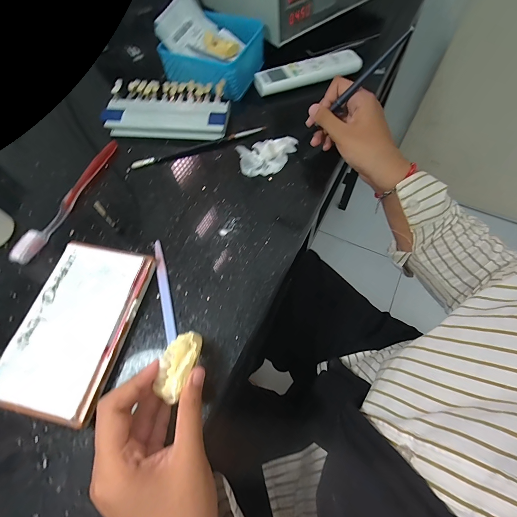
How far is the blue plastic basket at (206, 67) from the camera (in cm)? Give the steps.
Opposite edges: (157, 50), (263, 50)
True size across the line of sight ≈ 17.1 cm
Size in the image = 263 - 157 = 106 px
Focal length ≈ 290 px
Distance = focal length × true size / size in the image = 290 × 17.1 / 106 = 46.8 cm
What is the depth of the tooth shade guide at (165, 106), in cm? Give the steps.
Opposite edges: (104, 109), (230, 112)
True size across the line of sight ≈ 17.9 cm
Size in the image = √((230 - 104)² + (112 - 109)²) = 126 px
Distance = focal length × true size / size in the image = 290 × 17.9 / 126 = 41.2 cm
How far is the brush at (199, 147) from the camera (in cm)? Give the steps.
Opposite edges: (129, 168), (262, 130)
True size across the line of sight ≈ 18.5 cm
Size in the image = √((262 - 129)² + (168 - 130)²) = 138 px
Distance = focal length × true size / size in the image = 290 × 18.5 / 138 = 38.9 cm
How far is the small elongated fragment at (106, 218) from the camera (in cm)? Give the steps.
Opposite edges: (94, 202), (118, 231)
True size across the line of sight ≈ 4.0 cm
Size in the image = √((118 - 94)² + (231 - 202)²) = 38 px
Distance = focal length × true size / size in the image = 290 × 4.0 / 38 = 30.5 cm
